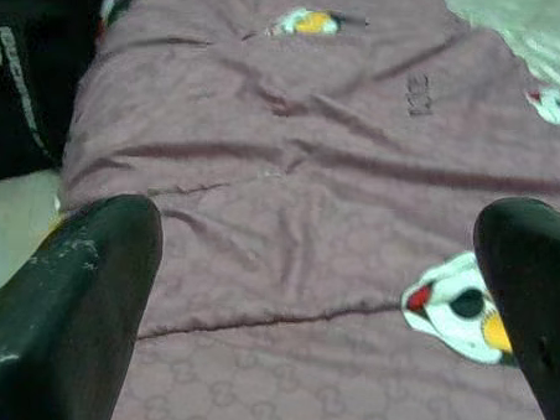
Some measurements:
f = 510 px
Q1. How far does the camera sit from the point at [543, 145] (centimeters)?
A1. 44 cm

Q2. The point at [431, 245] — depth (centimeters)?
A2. 34 cm

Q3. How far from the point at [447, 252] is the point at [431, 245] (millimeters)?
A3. 11 mm

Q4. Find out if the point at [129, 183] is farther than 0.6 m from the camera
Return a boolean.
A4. false

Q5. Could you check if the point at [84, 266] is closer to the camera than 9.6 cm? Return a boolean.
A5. true

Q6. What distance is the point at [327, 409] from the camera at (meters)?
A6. 0.25 m

